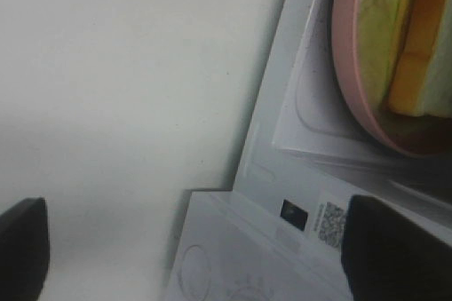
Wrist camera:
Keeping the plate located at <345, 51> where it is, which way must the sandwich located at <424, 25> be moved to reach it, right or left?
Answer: left
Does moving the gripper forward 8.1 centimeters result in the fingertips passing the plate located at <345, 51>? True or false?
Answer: false
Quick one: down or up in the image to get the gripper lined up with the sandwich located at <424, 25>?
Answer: up
